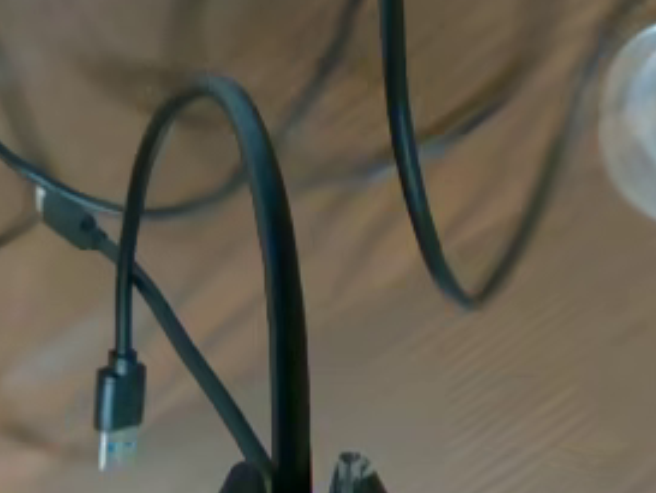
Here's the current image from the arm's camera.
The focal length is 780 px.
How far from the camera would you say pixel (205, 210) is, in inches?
Around 13.8 inches.
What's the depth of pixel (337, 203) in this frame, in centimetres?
Around 35.2 centimetres.
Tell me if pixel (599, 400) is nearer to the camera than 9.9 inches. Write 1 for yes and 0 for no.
0
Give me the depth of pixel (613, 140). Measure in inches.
Around 14.0 inches.
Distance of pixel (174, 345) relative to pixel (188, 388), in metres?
Around 0.020 metres.
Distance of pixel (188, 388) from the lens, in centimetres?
Around 33.8 centimetres.
